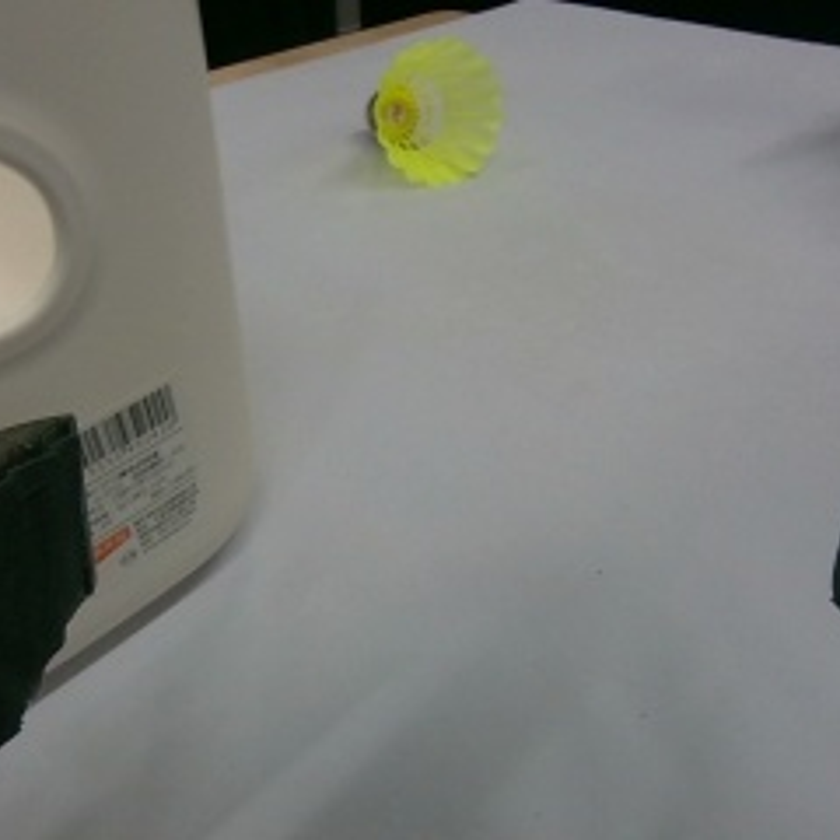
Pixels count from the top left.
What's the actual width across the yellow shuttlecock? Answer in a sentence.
From the image, the width of the yellow shuttlecock is estimated at 64 mm.

